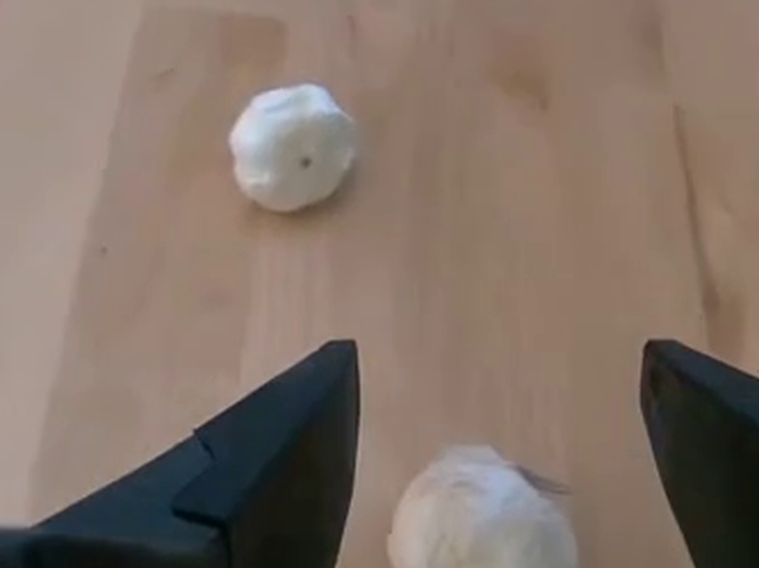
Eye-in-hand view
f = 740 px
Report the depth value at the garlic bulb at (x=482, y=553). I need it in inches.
6.0 inches
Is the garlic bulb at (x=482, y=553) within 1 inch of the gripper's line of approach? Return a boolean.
false
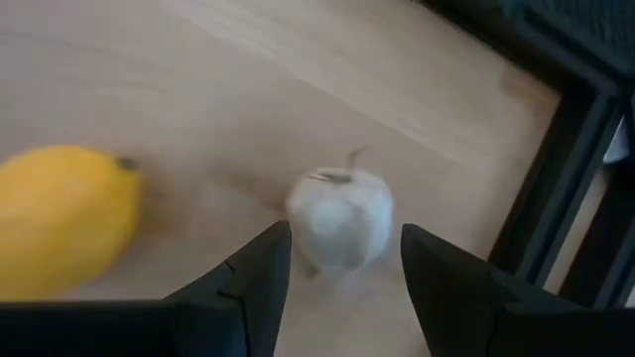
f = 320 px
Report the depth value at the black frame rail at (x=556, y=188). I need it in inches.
6.3 inches
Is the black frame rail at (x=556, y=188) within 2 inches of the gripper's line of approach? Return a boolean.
false
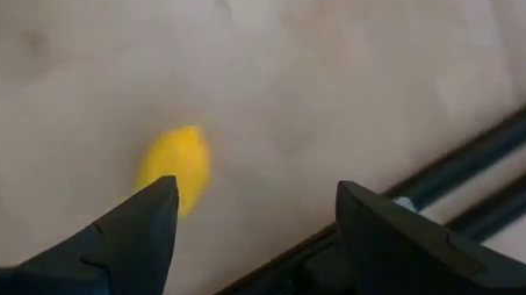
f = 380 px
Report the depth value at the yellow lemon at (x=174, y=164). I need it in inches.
9.2 inches
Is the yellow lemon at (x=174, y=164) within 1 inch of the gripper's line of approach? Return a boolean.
false
